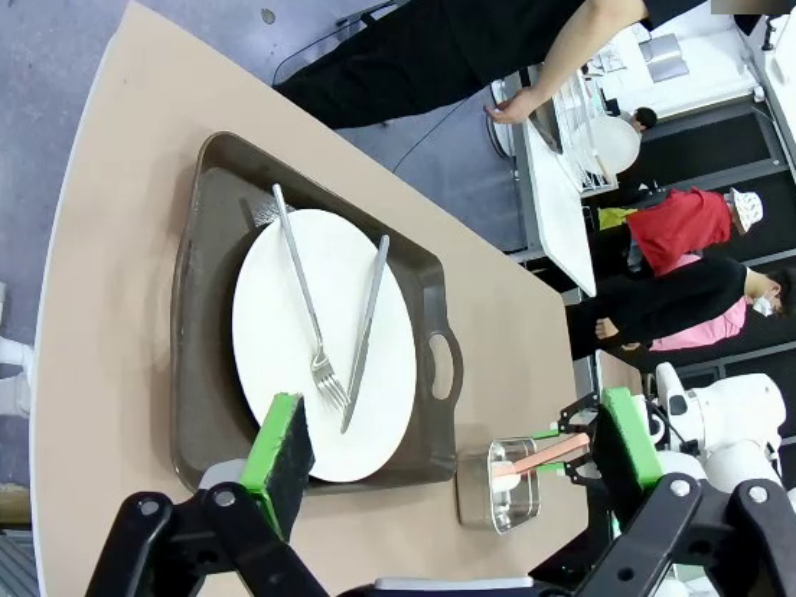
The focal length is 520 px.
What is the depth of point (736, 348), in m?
3.30
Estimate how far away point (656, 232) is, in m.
2.51
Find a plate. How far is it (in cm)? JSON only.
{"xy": [296, 336], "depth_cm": 44.5}
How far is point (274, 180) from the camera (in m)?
0.46
